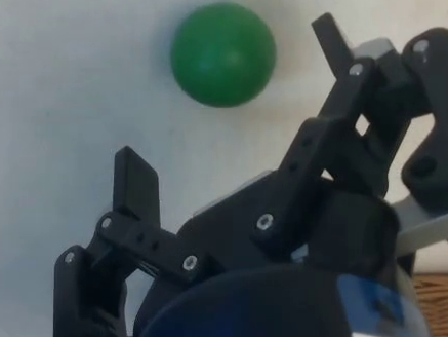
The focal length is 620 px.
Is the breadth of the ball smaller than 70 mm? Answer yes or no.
yes
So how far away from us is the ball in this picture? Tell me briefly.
Depth: 243 mm.
